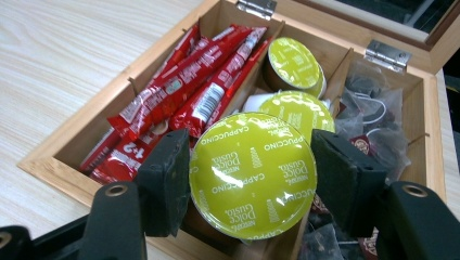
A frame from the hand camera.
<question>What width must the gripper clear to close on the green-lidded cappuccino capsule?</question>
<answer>Approx. 4.4 cm</answer>
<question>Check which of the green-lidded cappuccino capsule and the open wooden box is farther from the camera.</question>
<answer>The open wooden box</answer>
